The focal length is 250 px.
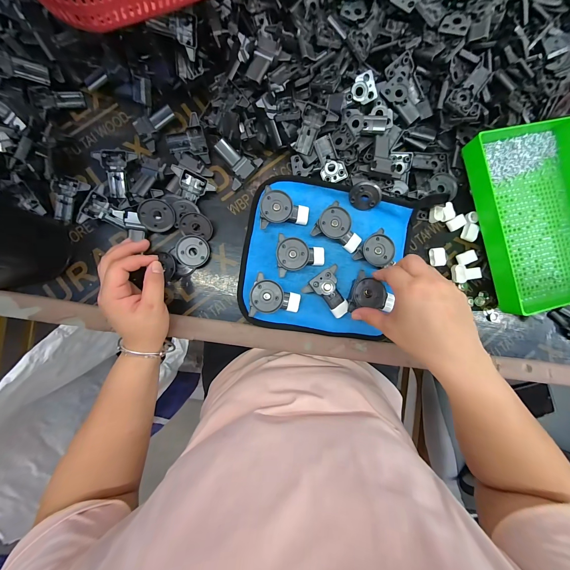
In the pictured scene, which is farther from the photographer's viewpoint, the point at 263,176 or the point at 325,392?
the point at 263,176

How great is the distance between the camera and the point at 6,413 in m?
0.389

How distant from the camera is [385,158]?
341mm

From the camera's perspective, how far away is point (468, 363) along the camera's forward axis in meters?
0.235

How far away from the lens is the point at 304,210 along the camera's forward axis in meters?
0.344

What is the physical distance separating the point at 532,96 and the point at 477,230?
19.8cm

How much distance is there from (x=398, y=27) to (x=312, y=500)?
0.524 meters

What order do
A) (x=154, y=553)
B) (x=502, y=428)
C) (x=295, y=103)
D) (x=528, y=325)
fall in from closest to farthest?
(x=154, y=553)
(x=502, y=428)
(x=295, y=103)
(x=528, y=325)

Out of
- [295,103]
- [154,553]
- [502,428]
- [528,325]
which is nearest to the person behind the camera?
[154,553]

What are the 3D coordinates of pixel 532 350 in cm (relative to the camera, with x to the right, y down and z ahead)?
(35.8, 9.4, 36.1)

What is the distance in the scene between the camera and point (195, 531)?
0.182 m

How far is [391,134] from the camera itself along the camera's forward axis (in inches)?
13.67

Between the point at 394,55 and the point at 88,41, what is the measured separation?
38.9 cm

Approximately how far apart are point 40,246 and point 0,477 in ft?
1.131

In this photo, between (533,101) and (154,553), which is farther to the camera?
(533,101)

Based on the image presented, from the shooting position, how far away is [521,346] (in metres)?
0.361

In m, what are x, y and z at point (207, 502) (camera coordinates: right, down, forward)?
(-0.061, 0.172, 0.197)

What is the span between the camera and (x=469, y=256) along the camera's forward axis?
0.356 m

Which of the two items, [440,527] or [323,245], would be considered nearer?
[440,527]

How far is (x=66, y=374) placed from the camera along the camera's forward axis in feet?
1.492

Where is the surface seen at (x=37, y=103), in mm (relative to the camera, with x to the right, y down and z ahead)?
(-330, -241, 332)

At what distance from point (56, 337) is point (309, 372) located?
1.315 ft

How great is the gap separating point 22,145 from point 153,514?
0.433 meters
